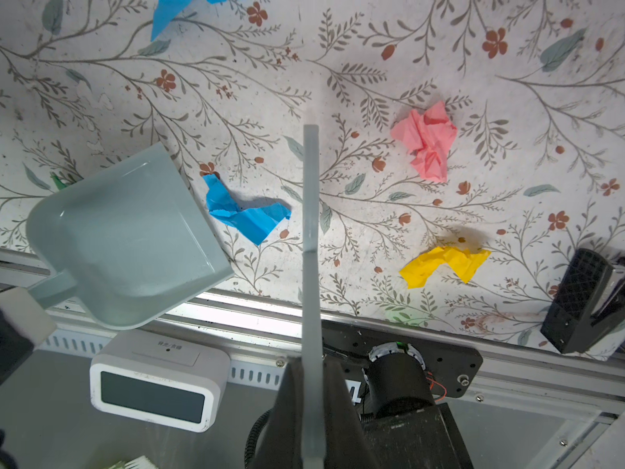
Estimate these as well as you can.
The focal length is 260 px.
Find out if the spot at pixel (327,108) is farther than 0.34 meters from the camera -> No.
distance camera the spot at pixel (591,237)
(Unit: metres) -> 0.250 meters.
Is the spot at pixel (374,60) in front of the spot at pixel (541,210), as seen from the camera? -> Yes.
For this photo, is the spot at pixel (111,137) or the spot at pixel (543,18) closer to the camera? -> The spot at pixel (543,18).
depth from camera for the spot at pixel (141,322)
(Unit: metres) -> 0.256 meters.
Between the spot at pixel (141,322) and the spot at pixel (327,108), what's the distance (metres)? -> 0.254 meters.
